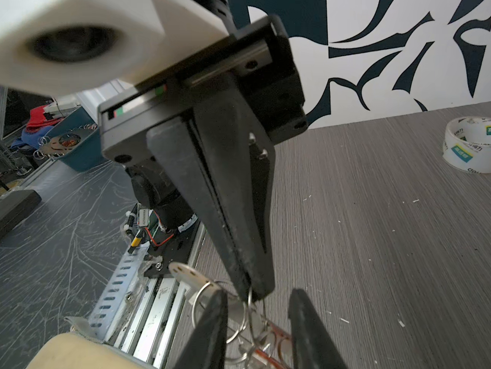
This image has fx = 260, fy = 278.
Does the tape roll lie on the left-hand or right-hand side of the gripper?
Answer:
Right.
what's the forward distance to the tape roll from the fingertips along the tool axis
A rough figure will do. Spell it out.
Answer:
Twenty-eight centimetres.
